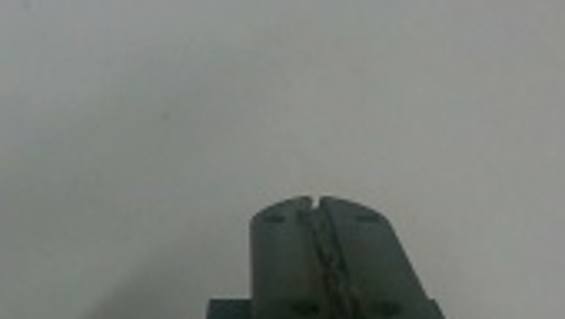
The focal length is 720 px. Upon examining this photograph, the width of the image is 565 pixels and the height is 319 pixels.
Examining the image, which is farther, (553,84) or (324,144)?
(553,84)

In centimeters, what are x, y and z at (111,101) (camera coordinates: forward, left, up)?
(16.1, 3.8, 1.3)

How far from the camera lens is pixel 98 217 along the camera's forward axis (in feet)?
0.485

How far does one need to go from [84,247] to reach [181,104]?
40 mm

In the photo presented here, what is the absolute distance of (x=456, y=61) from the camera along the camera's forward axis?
185 mm

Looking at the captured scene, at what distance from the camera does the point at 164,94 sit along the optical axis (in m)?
0.165

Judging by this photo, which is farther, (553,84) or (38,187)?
(553,84)

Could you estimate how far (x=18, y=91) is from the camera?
0.520 feet

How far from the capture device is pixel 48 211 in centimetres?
14.7

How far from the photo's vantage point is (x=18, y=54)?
6.41 inches

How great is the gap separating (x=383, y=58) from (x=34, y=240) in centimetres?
9.3

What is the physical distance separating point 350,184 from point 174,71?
48 millimetres

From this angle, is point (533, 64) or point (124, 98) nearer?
point (124, 98)

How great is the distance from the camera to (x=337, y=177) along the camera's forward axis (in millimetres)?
163

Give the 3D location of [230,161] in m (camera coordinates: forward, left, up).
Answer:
(0.160, 0.012, -0.001)

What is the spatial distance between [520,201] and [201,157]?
0.242ft

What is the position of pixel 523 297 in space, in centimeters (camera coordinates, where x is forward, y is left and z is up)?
(15.7, -5.2, -3.0)

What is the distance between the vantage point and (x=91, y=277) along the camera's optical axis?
0.142m

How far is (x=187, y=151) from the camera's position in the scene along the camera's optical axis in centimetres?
15.9

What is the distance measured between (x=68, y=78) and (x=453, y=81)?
92 millimetres

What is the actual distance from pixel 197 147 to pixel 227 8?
0.039 metres
